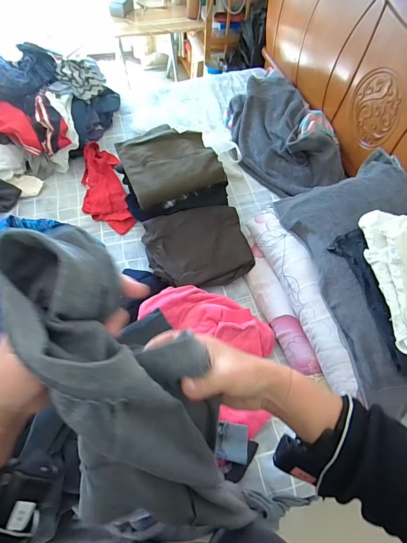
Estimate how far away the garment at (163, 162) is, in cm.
111.4
